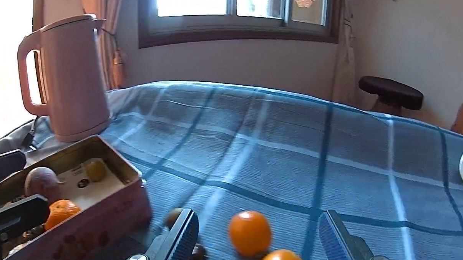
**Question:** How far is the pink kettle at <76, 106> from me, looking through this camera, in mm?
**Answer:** about 330mm

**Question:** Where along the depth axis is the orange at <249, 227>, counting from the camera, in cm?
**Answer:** about 18.3cm

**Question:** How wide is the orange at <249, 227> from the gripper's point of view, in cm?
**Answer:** about 3.4cm

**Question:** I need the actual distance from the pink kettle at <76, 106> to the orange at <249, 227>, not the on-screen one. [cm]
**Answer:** about 38.1cm

